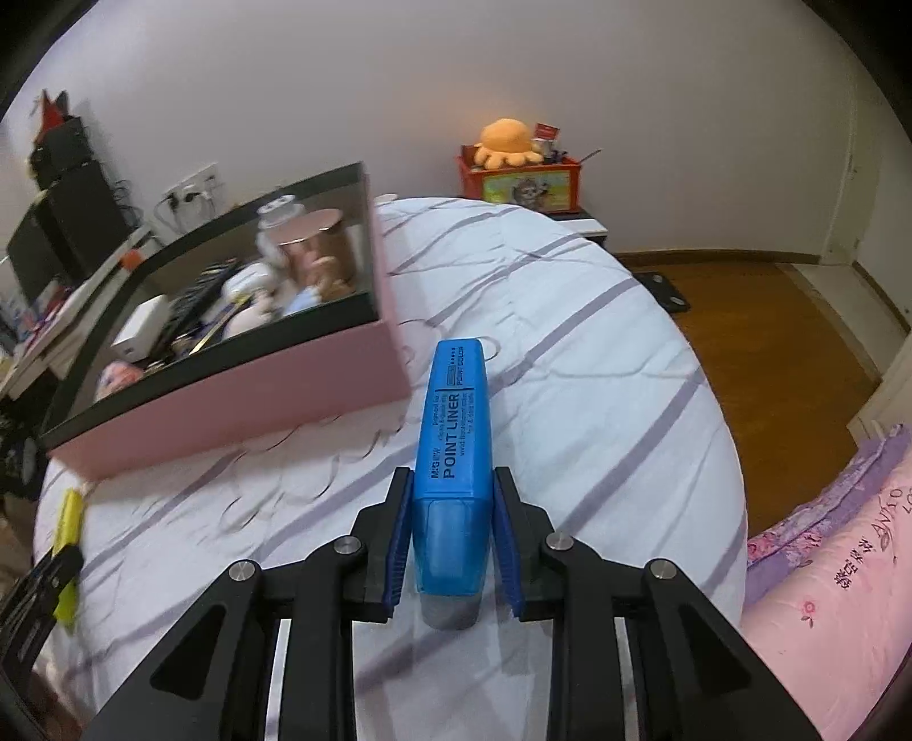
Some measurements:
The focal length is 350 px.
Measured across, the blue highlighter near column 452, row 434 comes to 2.4 cm.
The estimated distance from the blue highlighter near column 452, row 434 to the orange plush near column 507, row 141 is 96.5 cm.
